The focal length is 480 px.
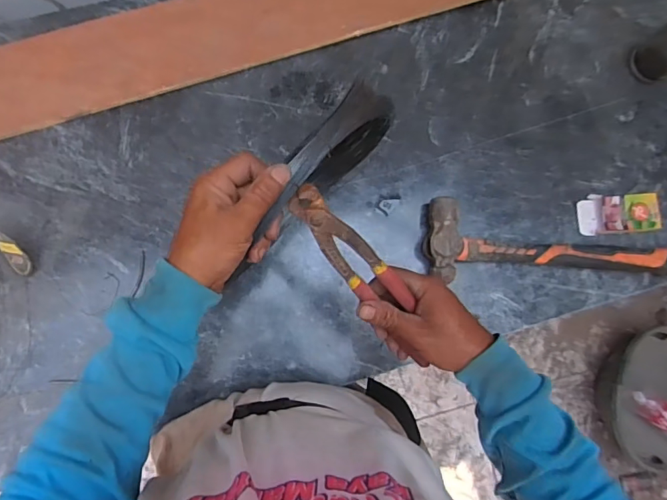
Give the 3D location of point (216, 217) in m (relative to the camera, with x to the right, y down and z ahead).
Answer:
(-0.091, -0.025, 0.362)

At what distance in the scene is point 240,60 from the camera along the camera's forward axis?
0.678 meters

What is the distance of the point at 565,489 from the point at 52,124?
711 millimetres

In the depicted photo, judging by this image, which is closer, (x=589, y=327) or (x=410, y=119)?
(x=410, y=119)

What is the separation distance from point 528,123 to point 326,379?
1.548 ft

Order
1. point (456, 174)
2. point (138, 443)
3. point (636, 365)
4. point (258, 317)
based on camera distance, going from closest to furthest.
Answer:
point (138, 443)
point (258, 317)
point (456, 174)
point (636, 365)

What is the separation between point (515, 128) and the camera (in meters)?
0.736

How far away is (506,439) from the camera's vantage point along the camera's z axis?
0.421 metres

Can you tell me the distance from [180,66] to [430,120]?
363 millimetres

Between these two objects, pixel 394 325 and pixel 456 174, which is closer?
pixel 394 325

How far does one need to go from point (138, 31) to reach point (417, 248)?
0.497m

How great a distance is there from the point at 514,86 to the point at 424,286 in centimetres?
45.2

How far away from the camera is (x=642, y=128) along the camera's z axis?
766mm

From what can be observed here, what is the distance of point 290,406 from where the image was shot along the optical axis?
45.8 cm

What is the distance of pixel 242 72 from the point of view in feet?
2.242

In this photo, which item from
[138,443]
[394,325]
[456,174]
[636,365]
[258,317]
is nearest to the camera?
[138,443]

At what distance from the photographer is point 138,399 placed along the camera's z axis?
0.349m

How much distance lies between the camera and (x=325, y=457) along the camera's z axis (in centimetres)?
35.6

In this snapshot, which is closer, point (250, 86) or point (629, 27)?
point (250, 86)

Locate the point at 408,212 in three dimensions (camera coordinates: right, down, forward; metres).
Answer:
(0.103, -0.053, 0.701)

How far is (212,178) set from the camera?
0.377 m

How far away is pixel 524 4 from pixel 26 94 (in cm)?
72.9

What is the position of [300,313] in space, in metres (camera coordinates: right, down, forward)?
(-0.048, 0.088, 0.656)
